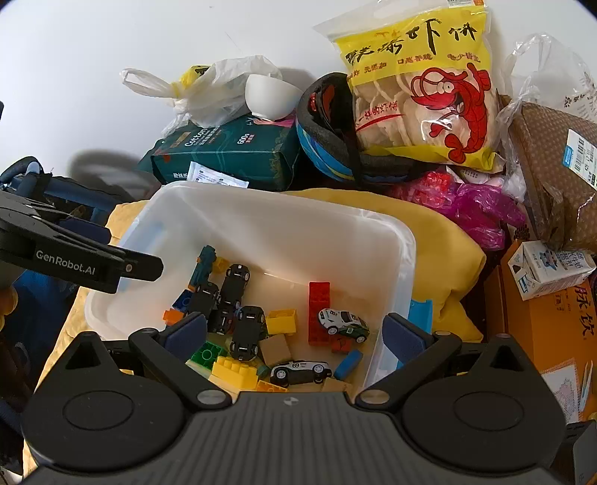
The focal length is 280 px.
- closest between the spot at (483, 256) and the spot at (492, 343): spot at (492, 343)
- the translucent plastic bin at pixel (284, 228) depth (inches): 10.8
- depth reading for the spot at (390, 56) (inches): 11.8
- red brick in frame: yes
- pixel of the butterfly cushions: not in frame
